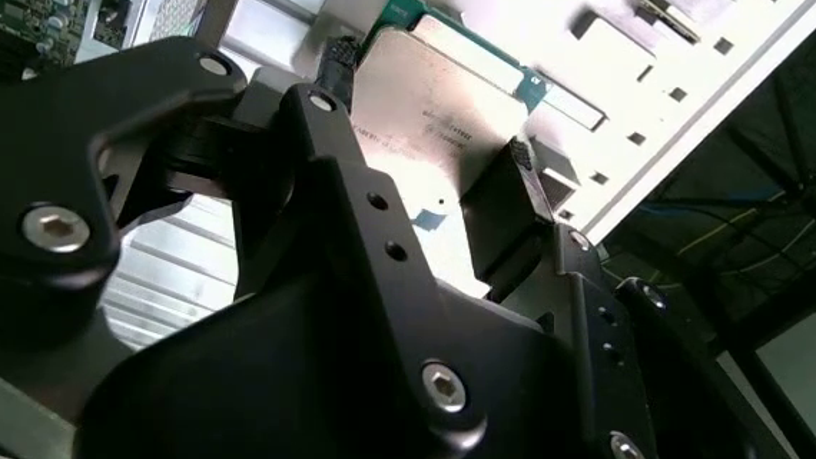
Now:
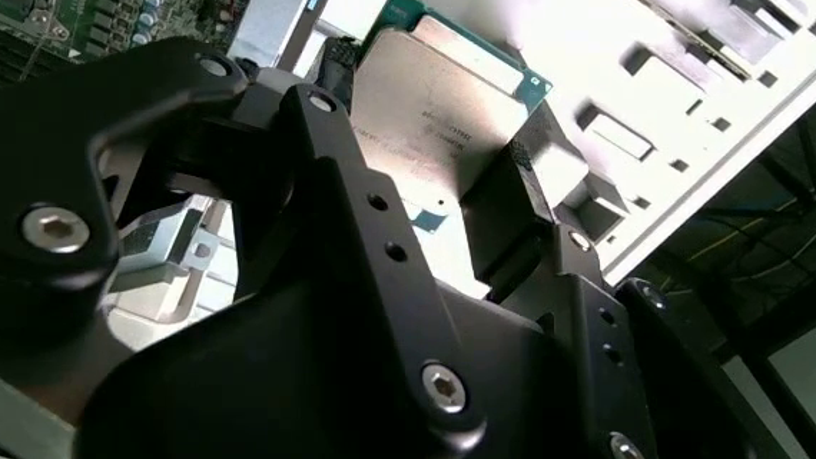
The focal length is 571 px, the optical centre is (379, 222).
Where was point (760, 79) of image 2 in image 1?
[716, 46]
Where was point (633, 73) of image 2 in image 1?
[579, 37]
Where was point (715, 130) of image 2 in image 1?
[671, 101]
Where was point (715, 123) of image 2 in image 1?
[671, 93]
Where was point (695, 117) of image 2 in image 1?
[647, 85]
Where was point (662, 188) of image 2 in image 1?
[619, 162]
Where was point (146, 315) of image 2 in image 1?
hidden
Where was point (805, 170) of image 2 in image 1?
[793, 162]
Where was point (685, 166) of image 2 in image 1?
[642, 139]
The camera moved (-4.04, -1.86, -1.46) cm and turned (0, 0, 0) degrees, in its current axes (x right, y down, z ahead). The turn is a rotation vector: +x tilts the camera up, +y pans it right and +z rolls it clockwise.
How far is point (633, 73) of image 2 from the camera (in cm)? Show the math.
Match in image 1: (579, 37)
Lens distortion: small
With the camera's turn undone = (579, 37) rotated by (0, 0, 0) degrees = (579, 37)
Parallax in x = 579 - 633 = -54 px
Pixels from centre = 579 - 379 = 200 px
Depth = (focal length · move right - pixels from centre · move ahead) / parallax = (571 · (-4.04) - 200 · (-1.46)) / (-54) = (-2306.84 - (-292)) / (-54) = -2014.84 / (-54) = 37.3 cm
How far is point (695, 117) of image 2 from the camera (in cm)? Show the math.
Match in image 1: (647, 85)
Lens distortion: small
With the camera's turn undone = (647, 85) rotated by (0, 0, 0) degrees = (647, 85)
Parallax in x = 647 - 695 = -48 px
Pixels from centre = 647 - 379 = 268 px
Depth = (focal length · move right - pixels from centre · move ahead) / parallax = (571 · (-4.04) - 268 · (-1.46)) / (-48) = (-2306.84 - (-391.28)) / (-48) = -1915.56 / (-48) = 39.9 cm
